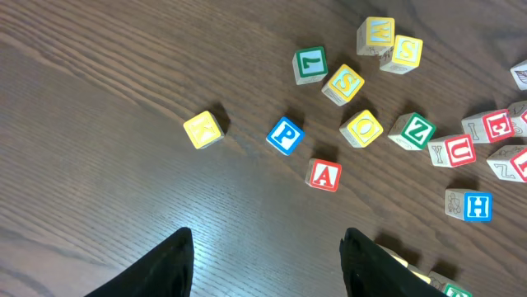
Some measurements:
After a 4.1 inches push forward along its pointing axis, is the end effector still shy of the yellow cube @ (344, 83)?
yes
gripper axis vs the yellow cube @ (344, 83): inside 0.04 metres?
no
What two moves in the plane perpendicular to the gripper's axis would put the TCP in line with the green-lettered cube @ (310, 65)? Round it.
Shift 5 centimetres to the right and 3 centimetres up.
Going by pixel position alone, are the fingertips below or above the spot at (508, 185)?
In the photo, the fingertips are below the spot at (508, 185).
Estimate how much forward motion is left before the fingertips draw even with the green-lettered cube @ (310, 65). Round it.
About 22 centimetres.
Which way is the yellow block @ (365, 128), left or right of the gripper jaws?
Pretty sure it's right.
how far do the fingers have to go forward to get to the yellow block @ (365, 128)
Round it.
19 centimetres more.
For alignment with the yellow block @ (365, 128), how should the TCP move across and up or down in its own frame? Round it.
To line the gripper up with the yellow block @ (365, 128) in its own frame, it should move 10 centimetres to the right and 3 centimetres down.
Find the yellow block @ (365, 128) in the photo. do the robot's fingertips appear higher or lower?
The robot's fingertips are lower in the photo.
